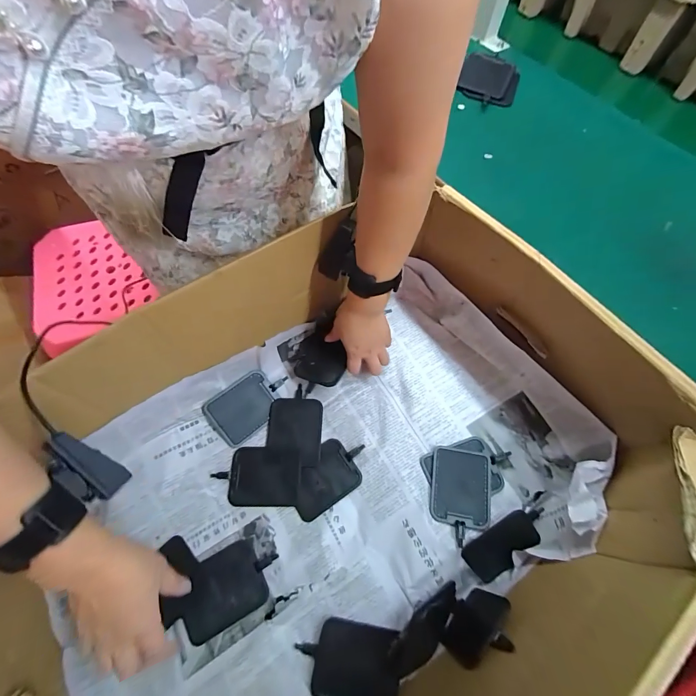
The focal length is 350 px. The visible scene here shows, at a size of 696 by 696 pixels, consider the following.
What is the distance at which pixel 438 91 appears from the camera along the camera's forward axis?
0.256 metres

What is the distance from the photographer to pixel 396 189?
1.027 feet

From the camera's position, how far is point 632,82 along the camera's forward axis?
2.129 ft

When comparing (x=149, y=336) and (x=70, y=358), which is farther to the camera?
(x=149, y=336)

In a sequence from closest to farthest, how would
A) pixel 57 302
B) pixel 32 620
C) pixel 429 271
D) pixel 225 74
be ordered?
pixel 225 74, pixel 32 620, pixel 429 271, pixel 57 302

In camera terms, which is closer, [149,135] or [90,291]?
[149,135]

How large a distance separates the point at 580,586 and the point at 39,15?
61.5 cm

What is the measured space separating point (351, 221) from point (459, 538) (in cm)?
42.5

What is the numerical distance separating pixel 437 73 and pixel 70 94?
224 mm

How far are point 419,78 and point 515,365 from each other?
366 millimetres

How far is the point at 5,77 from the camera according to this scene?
15.2 centimetres

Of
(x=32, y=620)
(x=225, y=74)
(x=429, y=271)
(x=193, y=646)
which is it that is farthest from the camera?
(x=429, y=271)

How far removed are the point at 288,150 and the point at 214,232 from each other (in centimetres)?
15.0

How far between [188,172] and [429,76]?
0.735ft

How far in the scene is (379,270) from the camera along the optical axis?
39.0 centimetres

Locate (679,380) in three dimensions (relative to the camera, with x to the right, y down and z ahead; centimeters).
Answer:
(30.1, 2.9, 31.8)

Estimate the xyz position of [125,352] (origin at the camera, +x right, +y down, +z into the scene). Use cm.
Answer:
(-23.1, 0.5, 36.4)

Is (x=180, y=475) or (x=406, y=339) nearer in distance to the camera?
(x=180, y=475)

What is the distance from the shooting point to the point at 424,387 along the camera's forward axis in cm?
55.1

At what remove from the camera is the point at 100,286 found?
696 millimetres

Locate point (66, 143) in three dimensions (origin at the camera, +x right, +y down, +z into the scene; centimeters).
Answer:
(-14.7, -10.7, 18.2)

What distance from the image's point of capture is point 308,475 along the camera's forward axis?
50.3 cm

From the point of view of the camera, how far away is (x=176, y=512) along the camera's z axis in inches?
18.43
